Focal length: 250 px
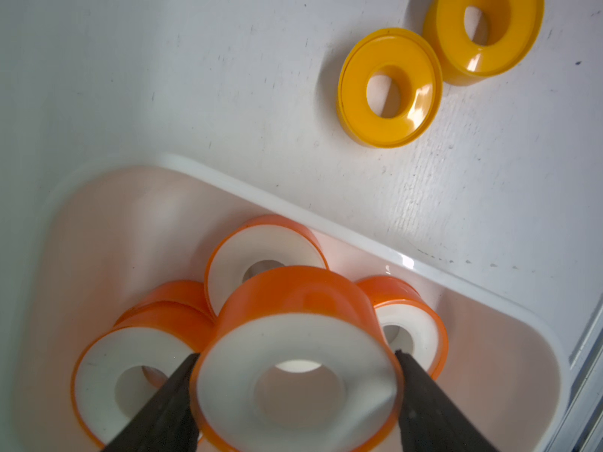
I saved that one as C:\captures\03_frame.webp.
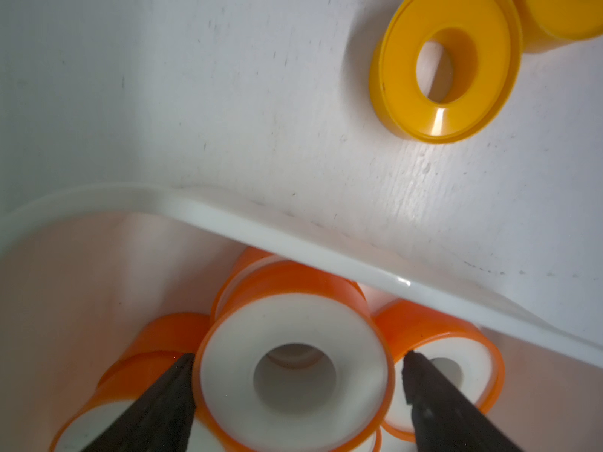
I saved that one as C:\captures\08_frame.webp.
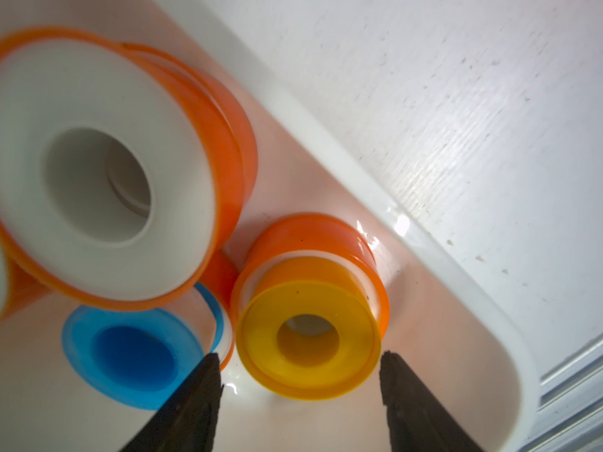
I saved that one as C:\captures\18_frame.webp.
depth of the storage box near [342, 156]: 2.0 inches
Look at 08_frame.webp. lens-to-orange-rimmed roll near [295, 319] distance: 3.4 inches
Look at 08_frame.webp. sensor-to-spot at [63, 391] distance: 4.0 inches
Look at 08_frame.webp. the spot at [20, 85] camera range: 4.3 inches
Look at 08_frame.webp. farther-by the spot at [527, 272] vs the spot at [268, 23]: 1.5 inches
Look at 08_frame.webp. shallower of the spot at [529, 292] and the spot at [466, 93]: the spot at [466, 93]
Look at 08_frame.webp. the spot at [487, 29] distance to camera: 3.7 inches
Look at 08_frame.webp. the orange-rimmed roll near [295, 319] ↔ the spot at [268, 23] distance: 4.4 inches
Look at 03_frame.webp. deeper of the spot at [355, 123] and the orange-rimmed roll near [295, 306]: the spot at [355, 123]
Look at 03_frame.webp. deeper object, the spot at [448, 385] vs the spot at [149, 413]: the spot at [448, 385]
